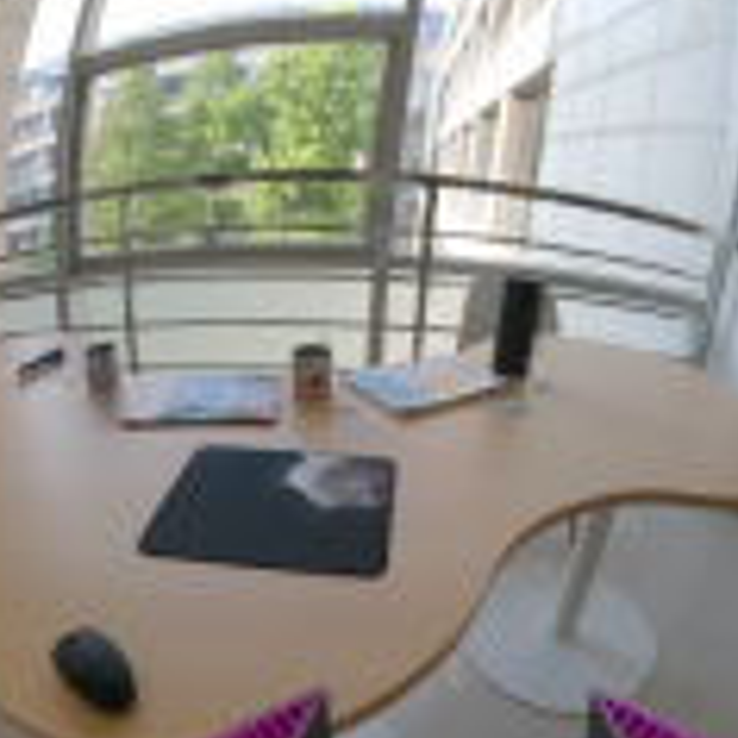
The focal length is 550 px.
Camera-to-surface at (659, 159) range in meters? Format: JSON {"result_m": 2.73}
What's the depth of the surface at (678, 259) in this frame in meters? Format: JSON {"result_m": 2.25}
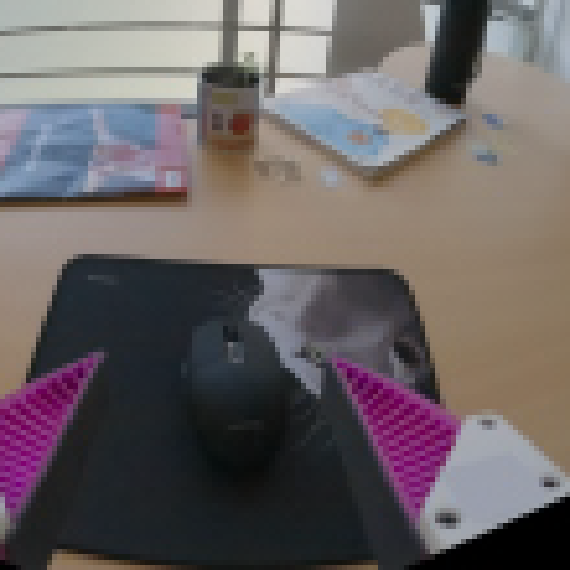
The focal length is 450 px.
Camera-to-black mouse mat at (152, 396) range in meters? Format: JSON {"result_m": 0.30}
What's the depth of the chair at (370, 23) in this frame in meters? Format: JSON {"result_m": 1.25}
